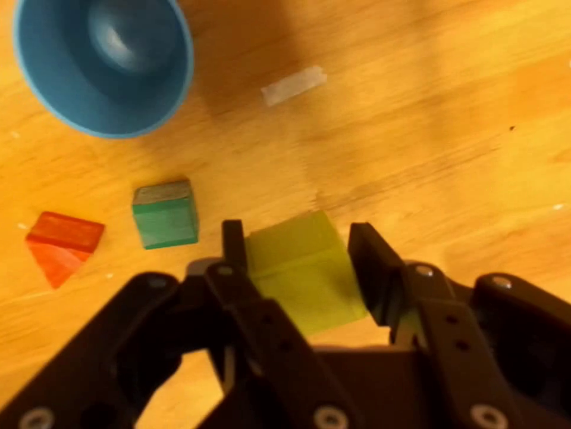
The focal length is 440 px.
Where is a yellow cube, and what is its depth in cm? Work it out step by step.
Pixel: (308, 280)
Edges: (284, 221), (321, 331)
Size in pixels = sqrt((321 - 284)^2 + (331 - 221)^2) = 116 px
Actual size: about 4.1 cm
Distance = focal length * actual size / size in pixels = 440 * 4.1 / 116 = 15.6 cm
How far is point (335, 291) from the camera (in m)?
0.146
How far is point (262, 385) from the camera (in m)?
0.080
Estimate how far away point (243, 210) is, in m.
0.324
